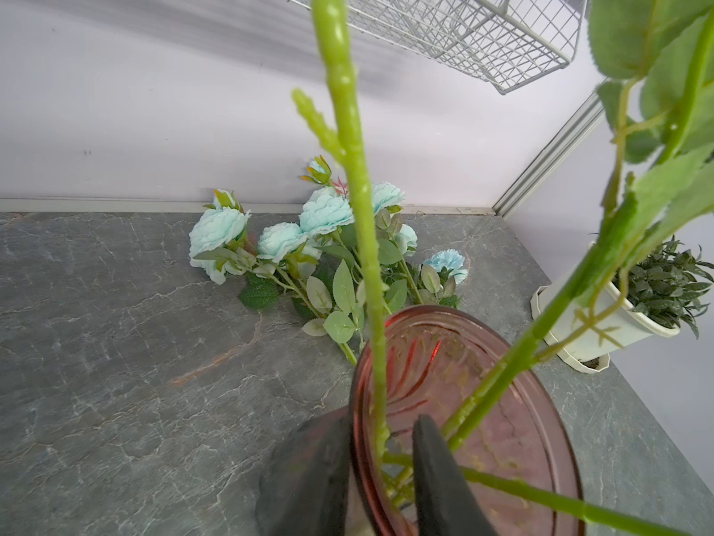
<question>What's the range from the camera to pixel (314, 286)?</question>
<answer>Maybe 33.7 cm.</answer>
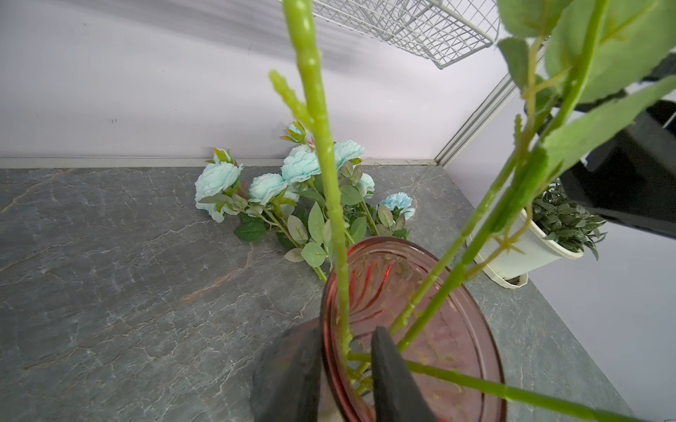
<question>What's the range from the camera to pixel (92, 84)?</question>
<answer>Maybe 27.1 cm.</answer>
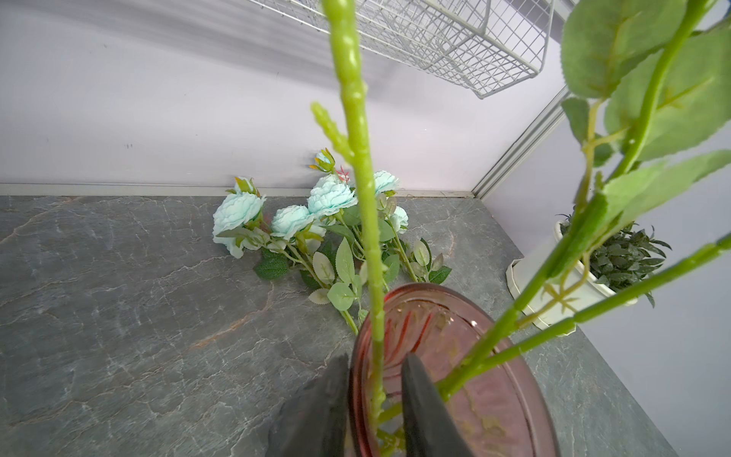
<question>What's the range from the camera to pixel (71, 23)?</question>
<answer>Maybe 22.2 cm.</answer>
